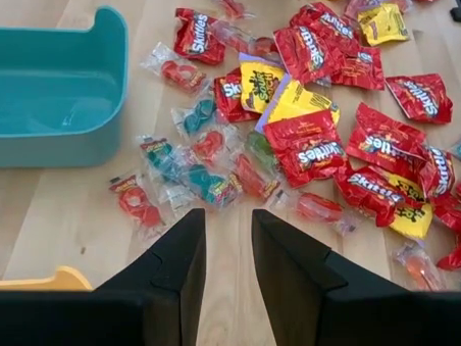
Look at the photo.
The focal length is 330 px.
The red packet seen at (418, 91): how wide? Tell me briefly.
About 61 millimetres, judging by the image.
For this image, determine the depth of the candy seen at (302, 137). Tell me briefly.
The camera is 338 millimetres from the candy seen at (302, 137).
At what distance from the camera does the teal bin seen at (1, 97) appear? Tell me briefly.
Somewhere near 337 millimetres.
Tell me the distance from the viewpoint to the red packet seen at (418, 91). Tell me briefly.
395 millimetres.
